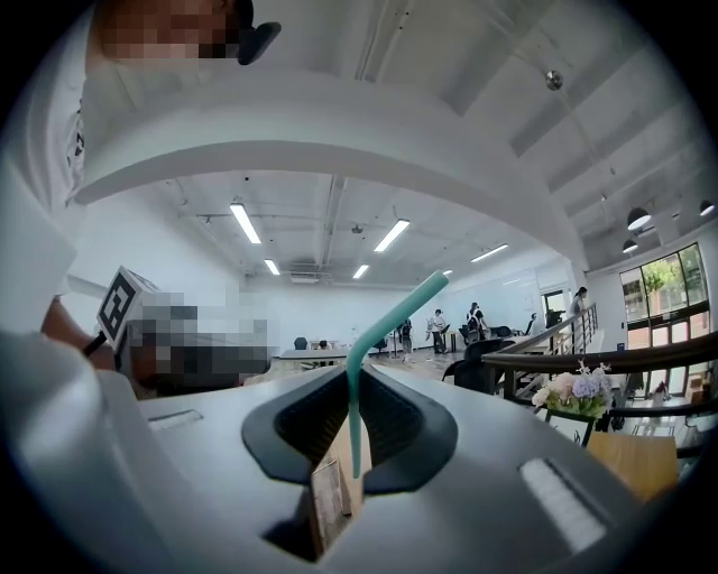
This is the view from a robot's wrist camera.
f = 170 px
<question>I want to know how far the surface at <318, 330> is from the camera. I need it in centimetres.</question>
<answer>Around 574.6 cm.</answer>
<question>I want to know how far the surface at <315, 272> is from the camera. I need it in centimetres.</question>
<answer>Roughly 576.9 cm.</answer>
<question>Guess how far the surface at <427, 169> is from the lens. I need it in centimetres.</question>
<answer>93.3 cm, roughly.</answer>
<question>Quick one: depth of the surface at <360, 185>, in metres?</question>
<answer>The camera is 2.706 m from the surface at <360, 185>.</answer>
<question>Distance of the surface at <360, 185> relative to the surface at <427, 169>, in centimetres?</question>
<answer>approx 207.2 cm</answer>
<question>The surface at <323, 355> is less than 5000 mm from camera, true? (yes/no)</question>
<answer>Yes</answer>
